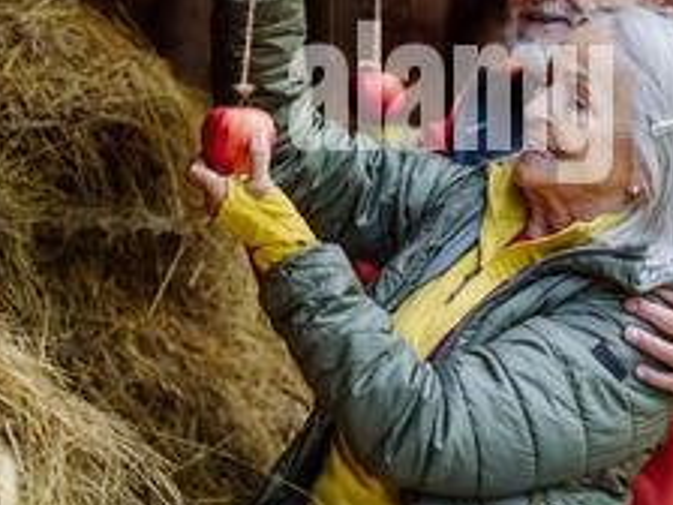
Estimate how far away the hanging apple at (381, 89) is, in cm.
346.3
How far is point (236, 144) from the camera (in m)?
2.65
